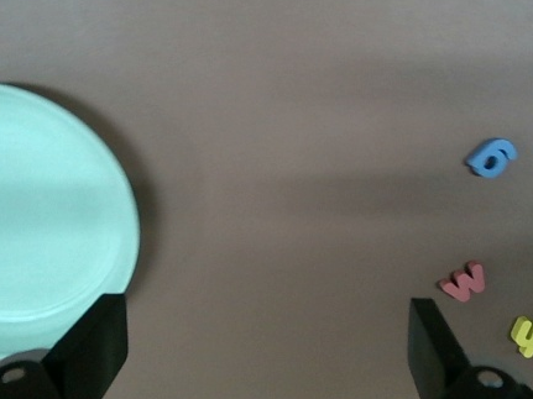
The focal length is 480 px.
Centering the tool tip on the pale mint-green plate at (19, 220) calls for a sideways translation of 191 mm to the left.
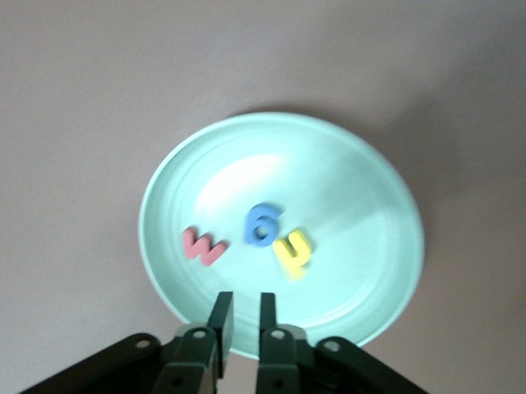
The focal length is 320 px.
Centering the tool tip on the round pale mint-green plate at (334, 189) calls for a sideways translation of 58 mm to the right.
